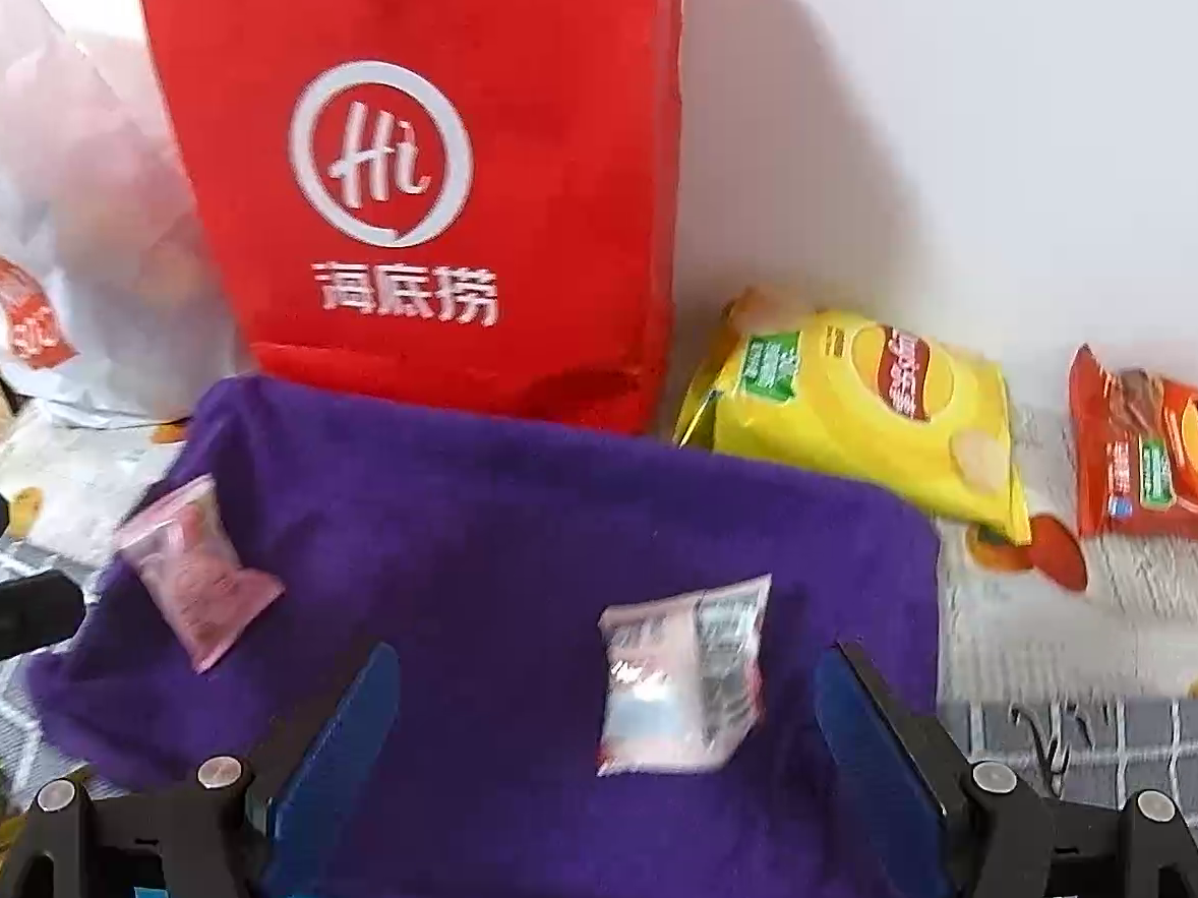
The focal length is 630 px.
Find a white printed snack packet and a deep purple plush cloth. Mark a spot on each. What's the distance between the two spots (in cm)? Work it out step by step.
White printed snack packet: at (682, 658), depth ≈ 21.4 cm
Deep purple plush cloth: at (479, 543), depth ≈ 27.6 cm
Offset across the image ≈ 9.1 cm
Depth offset = 27.6 - 21.4 = 6.2 cm
Total distance = sqrt(offset across the image^2 + depth offset^2) = sqrt(9.1^2 + 6.2^2) = 11.0 cm
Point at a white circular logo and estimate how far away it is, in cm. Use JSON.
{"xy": [377, 167], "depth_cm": 21.9}
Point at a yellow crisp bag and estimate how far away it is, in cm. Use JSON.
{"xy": [829, 392], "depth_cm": 28.9}
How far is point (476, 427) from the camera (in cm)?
28.4
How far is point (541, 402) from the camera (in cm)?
29.1
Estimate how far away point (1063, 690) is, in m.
0.221
